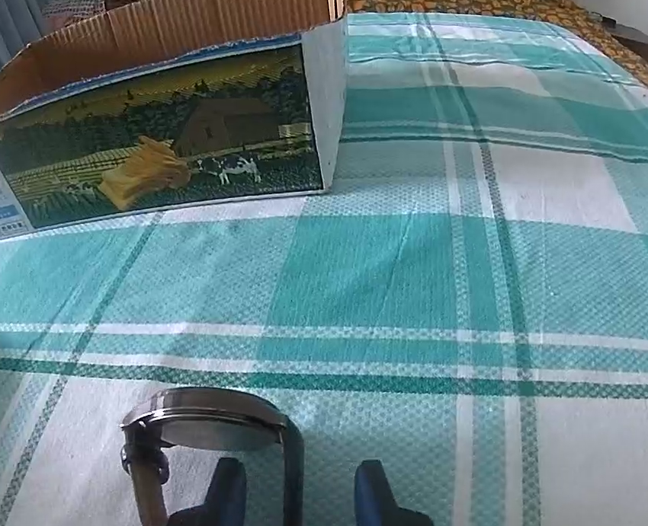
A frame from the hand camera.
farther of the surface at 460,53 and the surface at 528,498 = the surface at 460,53
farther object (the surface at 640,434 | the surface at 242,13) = the surface at 242,13
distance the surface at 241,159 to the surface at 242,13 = 0.199 m
